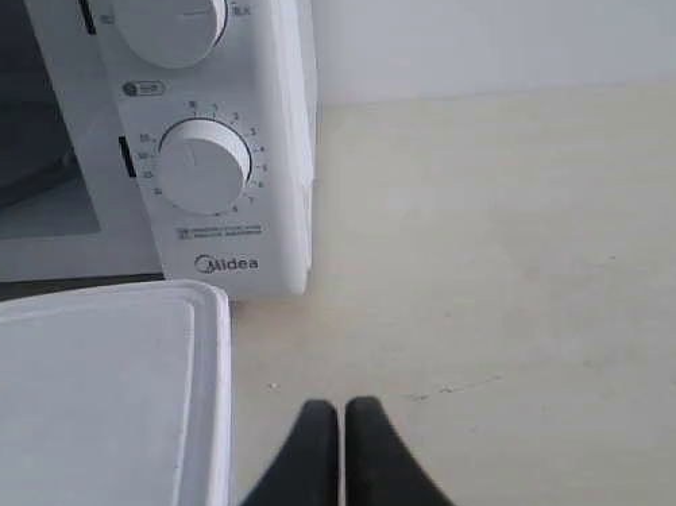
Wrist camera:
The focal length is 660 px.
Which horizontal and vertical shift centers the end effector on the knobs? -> The in-plane displacement between the gripper axis and the knobs amounts to 65 mm left and 5 mm up.
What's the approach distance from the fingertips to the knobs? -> Along where the gripper points, the separation between its tips and the knobs is 221 mm.
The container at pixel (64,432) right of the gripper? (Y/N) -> N.
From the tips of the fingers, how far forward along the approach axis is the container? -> Along the gripper's pointing direction, the container lies ahead of the fingertips by 132 mm.
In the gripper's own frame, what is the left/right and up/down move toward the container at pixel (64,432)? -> To line the gripper up with the container at pixel (64,432) in its own frame, it should move 111 mm left and 86 mm down.
